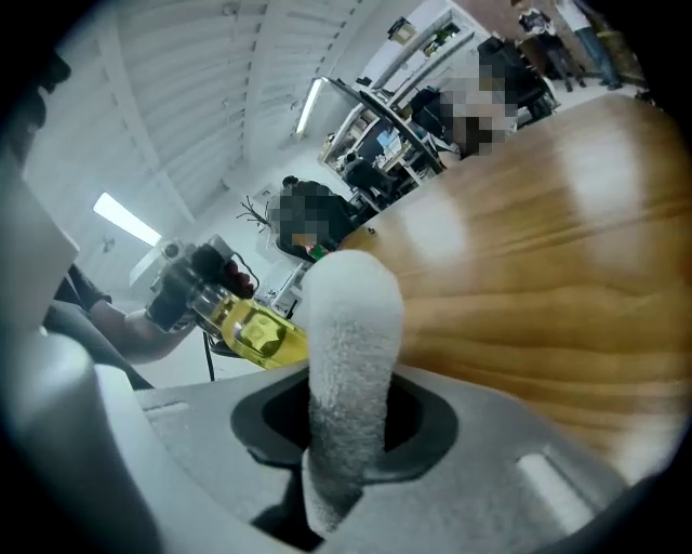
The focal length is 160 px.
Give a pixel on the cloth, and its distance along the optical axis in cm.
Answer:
(347,346), 6.8 cm

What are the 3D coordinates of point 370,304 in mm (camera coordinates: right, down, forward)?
(10, 11, 70)

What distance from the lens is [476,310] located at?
114mm

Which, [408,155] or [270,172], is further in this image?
[270,172]

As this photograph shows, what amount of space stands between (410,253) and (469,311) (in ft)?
0.477

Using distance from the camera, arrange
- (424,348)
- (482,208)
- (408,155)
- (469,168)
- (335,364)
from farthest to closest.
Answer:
(408,155)
(469,168)
(482,208)
(424,348)
(335,364)

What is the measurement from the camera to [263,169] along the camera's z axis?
2.632m

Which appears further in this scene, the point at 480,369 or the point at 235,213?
the point at 235,213

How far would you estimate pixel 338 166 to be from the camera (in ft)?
6.567

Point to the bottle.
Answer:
(254,330)

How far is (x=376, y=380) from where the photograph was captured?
0.071 metres

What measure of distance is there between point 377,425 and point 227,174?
3.756m

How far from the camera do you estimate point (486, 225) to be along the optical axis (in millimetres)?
150

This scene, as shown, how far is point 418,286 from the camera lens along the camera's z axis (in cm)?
18.9

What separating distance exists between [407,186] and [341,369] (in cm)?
283.4

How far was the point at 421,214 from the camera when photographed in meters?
0.301

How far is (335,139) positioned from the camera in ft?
8.955

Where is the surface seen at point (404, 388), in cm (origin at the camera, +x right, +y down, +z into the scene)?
(2.8, 5.5, 7.0)

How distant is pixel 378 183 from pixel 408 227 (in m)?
2.173
